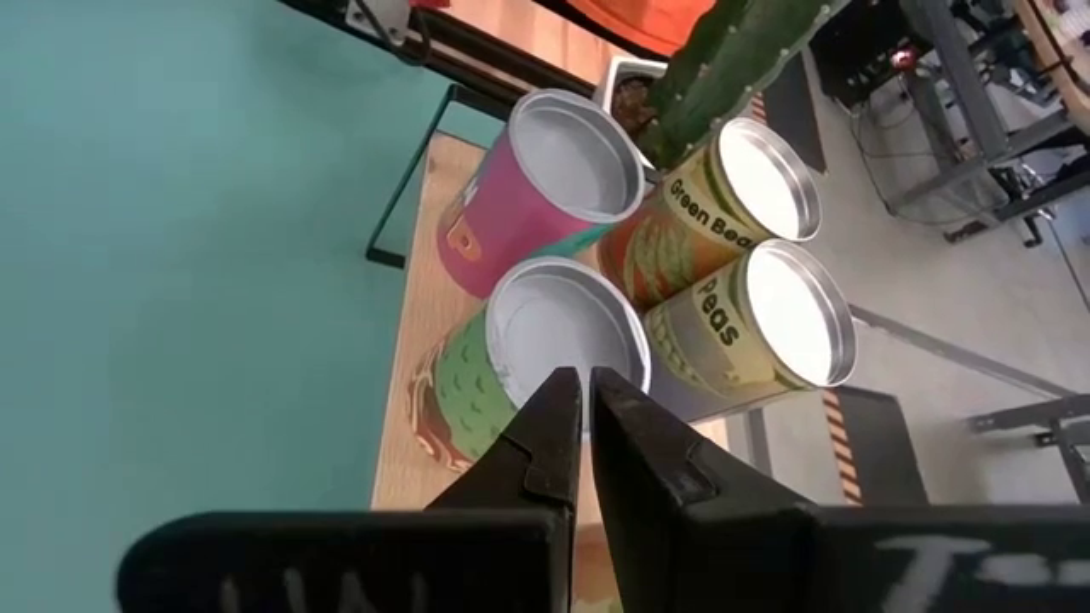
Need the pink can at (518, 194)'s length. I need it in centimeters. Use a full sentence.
The actual length of the pink can at (518, 194) is close to 10.2 cm.
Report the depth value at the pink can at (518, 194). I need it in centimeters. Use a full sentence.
The estimated depth of the pink can at (518, 194) from the camera is 21.4 cm.
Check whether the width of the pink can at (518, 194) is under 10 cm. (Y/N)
Y.
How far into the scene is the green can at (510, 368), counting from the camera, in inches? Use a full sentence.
Looking through the camera, the green can at (510, 368) is about 6.8 in away.
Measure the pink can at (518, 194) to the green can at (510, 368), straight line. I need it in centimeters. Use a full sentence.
The 3D distance between the pink can at (518, 194) and the green can at (510, 368) comes to 7.4 cm.
